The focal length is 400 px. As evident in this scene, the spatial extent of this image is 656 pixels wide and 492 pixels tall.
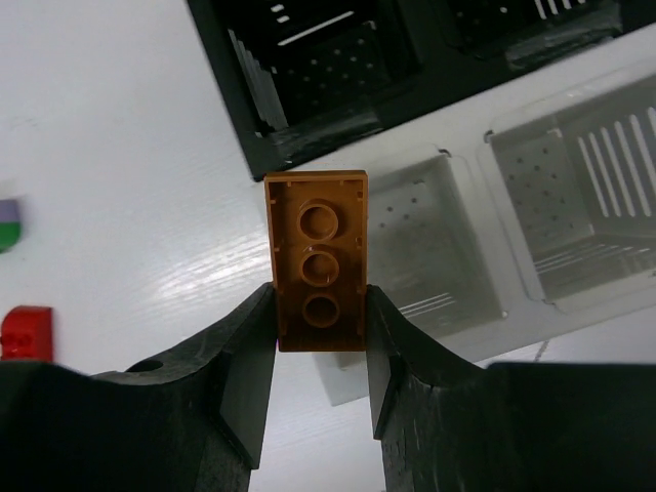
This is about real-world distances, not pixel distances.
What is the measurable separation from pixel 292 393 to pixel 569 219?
23.8 centimetres

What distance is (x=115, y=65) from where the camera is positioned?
0.319m

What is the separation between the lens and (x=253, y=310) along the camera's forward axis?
0.114 m

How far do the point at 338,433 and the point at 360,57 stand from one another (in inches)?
11.04

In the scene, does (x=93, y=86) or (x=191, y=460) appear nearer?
(x=191, y=460)

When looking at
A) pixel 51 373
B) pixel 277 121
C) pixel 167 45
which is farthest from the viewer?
pixel 167 45

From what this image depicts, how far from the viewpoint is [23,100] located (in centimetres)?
33.1

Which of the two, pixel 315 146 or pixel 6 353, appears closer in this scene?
pixel 315 146

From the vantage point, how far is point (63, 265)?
33.6cm

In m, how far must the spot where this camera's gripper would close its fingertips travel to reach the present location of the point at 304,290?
0.012

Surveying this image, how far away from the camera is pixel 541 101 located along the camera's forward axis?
162 millimetres

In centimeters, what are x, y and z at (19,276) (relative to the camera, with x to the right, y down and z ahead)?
(-27.2, 2.8, 34.1)

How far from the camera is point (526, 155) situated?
26.3 centimetres

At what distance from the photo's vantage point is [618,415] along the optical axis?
0.032 metres

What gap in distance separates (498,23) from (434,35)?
0.419 feet

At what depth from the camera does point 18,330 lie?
326 mm

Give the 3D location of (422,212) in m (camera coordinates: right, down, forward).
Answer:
(0.058, -0.021, 0.273)

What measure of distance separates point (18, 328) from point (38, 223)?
0.087m

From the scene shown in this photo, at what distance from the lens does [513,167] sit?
26.4 cm

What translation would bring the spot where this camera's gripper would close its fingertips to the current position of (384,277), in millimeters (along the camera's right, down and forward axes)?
(40, 5, 136)

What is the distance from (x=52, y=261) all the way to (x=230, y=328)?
320mm

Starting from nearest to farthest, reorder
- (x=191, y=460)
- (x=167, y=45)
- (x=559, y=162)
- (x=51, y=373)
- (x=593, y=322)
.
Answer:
(x=51, y=373) → (x=191, y=460) → (x=593, y=322) → (x=559, y=162) → (x=167, y=45)

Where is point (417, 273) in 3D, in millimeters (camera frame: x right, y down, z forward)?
(56, 21, 278)

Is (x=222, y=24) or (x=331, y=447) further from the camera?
(x=331, y=447)

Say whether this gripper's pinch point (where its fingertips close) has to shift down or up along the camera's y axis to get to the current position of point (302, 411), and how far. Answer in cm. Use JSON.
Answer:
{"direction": "down", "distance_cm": 11.5}

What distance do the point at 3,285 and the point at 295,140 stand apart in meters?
0.329

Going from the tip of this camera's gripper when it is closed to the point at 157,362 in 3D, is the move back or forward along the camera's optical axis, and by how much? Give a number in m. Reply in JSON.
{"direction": "back", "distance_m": 0.071}
